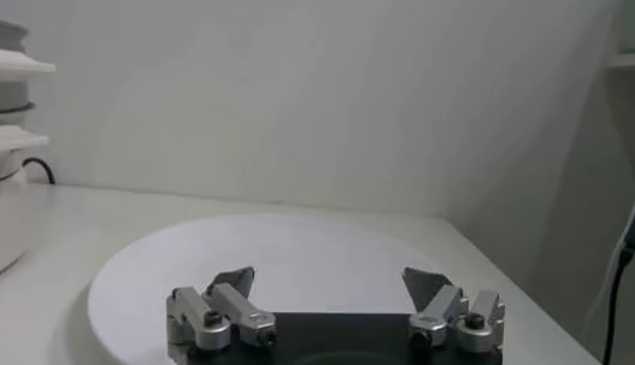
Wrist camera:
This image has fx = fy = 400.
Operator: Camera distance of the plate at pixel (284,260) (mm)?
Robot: 440 millimeters
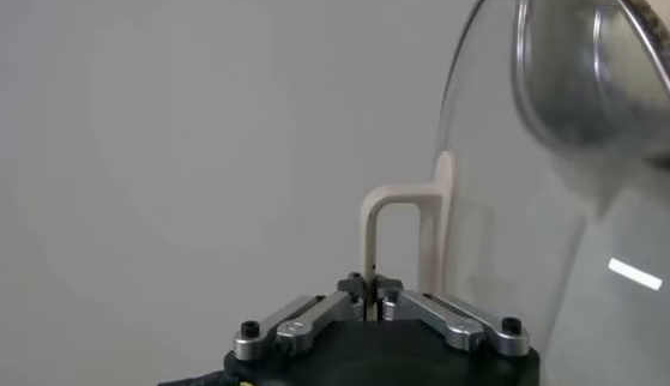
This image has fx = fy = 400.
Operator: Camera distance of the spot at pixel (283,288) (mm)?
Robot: 639 millimeters
